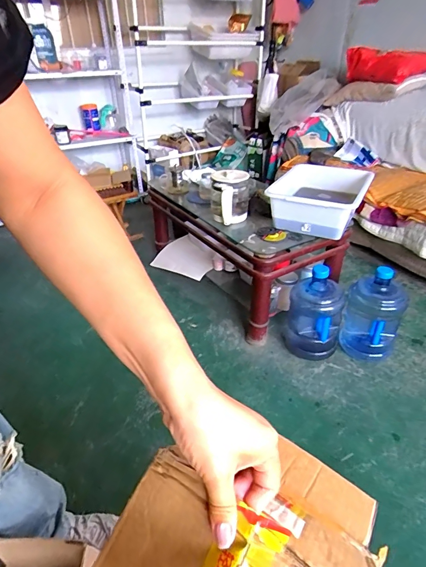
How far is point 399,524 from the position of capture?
1030 millimetres

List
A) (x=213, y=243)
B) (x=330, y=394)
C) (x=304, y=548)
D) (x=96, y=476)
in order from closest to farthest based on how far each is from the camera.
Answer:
1. (x=304, y=548)
2. (x=96, y=476)
3. (x=330, y=394)
4. (x=213, y=243)

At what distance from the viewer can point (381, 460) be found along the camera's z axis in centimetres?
119.0

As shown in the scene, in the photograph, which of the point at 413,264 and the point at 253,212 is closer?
the point at 253,212

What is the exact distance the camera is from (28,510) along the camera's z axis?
752mm

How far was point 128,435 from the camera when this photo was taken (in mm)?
1206

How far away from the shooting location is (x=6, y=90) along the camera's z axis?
224 mm

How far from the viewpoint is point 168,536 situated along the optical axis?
1.002ft

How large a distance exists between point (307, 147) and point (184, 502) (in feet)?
8.84

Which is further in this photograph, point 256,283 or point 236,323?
point 236,323

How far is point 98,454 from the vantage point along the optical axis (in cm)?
115.2

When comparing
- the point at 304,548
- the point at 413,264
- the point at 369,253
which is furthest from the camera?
the point at 369,253

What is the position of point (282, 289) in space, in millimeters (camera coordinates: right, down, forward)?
(306, 27, 1608)

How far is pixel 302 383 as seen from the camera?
1456 millimetres

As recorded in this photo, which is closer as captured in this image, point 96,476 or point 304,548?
point 304,548

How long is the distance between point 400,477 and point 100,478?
0.91m

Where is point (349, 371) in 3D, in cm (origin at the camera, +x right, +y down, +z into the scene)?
(55.7, 36.0, 149.4)

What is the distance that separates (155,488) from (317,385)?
3.995 feet

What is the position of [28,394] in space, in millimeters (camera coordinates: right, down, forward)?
(-720, 433, 1428)

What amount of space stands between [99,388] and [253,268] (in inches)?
29.76

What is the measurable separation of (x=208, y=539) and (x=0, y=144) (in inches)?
13.38

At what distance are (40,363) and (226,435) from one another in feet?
4.99

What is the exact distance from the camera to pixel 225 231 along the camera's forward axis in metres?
1.54
